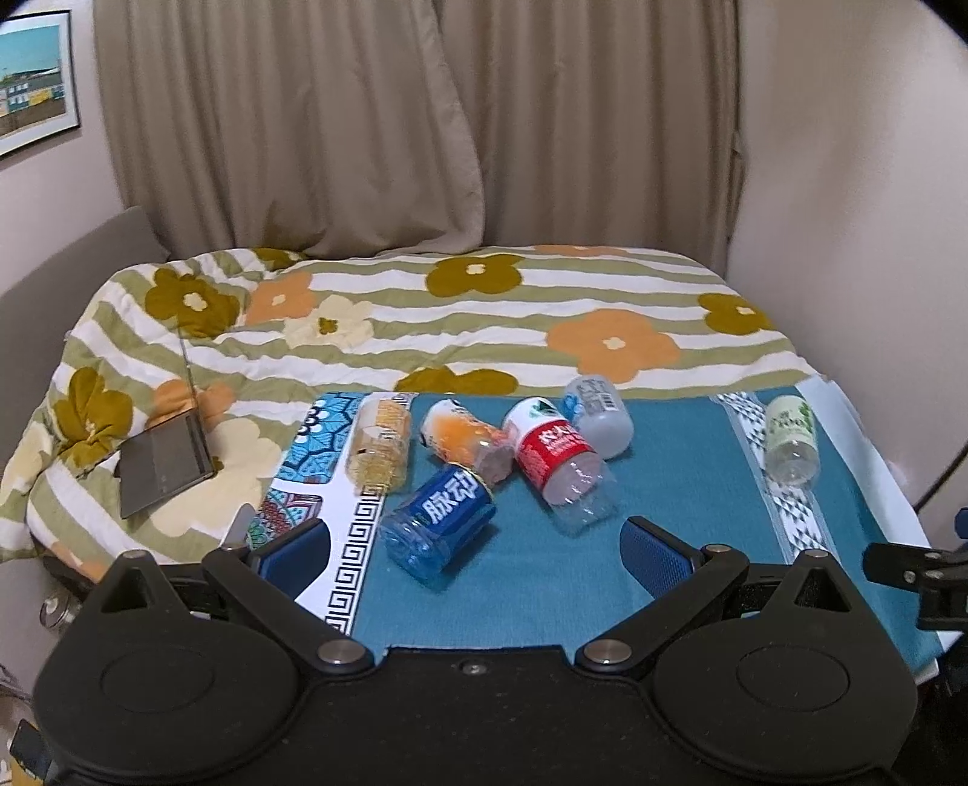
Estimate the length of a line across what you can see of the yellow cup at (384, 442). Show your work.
Actual span ≈ 5.8 cm
Edges: (350, 439), (410, 446)
Span in pixels = √((410 - 350)² + (446 - 439)²) = 60 px
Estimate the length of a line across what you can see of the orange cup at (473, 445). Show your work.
Actual span ≈ 9.8 cm
Edges: (426, 415), (512, 470)
Span in pixels = √((512 - 426)² + (470 - 415)²) = 102 px
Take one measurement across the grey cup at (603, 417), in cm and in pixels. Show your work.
Actual span ≈ 9.1 cm
Edges: (571, 381), (629, 446)
Span in pixels = √((629 - 571)² + (446 - 381)²) = 87 px
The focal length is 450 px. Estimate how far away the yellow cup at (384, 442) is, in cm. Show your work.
Depth = focal length · actual span / span in pixels = 450 · 5.8 / 60 = 43.5 cm
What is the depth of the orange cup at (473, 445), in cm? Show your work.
Depth = focal length · actual span / span in pixels = 450 · 9.8 / 102 = 43.2 cm
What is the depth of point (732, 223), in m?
1.269
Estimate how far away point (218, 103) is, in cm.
104.0
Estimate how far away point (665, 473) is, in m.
0.432
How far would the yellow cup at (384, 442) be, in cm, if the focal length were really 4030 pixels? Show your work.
Depth = focal length · actual span / span in pixels = 4030 · 5.8 / 60 = 389.6 cm
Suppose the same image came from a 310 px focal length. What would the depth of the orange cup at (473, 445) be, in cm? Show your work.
Depth = focal length · actual span / span in pixels = 310 · 9.8 / 102 = 29.8 cm
